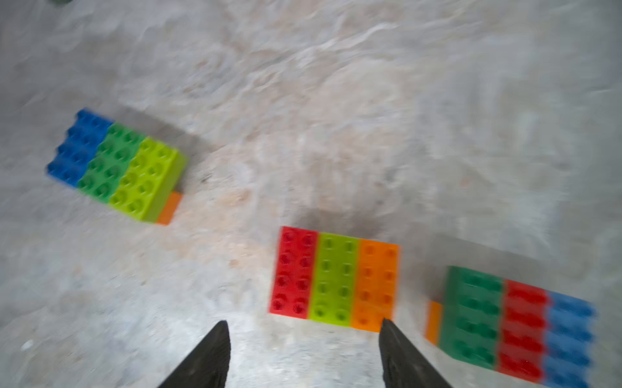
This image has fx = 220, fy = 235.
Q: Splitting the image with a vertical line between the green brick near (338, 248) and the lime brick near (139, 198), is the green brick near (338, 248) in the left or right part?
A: right
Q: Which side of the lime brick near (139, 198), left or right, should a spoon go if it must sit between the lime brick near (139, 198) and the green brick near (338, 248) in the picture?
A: right
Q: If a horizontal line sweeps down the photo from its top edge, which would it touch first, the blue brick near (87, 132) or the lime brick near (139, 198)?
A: the blue brick
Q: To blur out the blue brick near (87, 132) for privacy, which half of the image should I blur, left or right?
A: left
